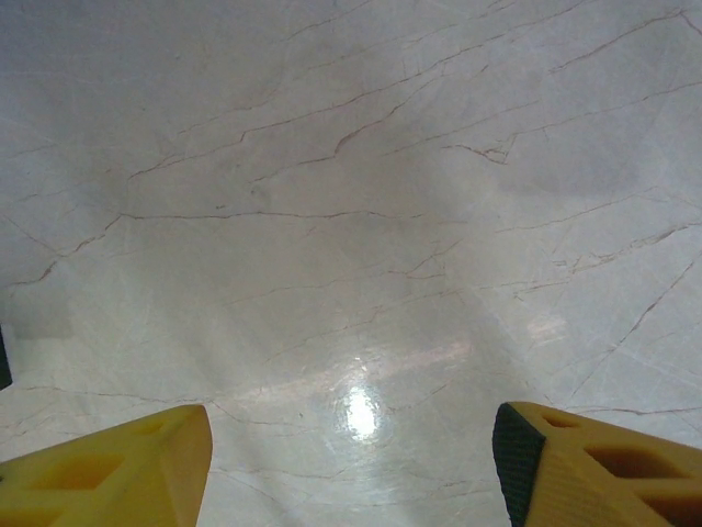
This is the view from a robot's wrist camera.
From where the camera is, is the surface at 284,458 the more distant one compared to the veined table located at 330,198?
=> Yep
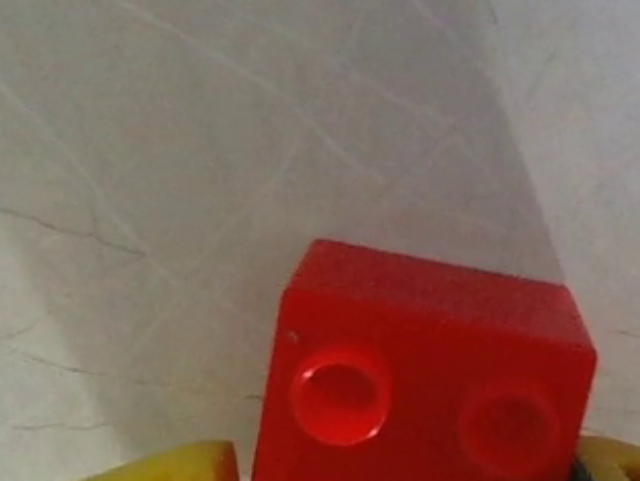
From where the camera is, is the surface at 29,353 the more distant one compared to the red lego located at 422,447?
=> Yep
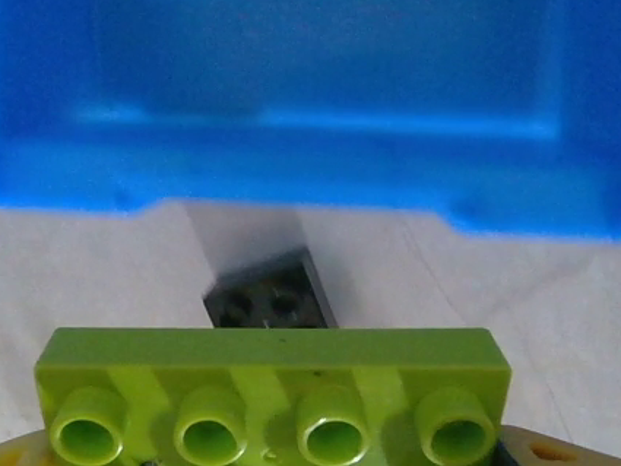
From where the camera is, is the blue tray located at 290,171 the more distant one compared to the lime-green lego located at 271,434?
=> Yep
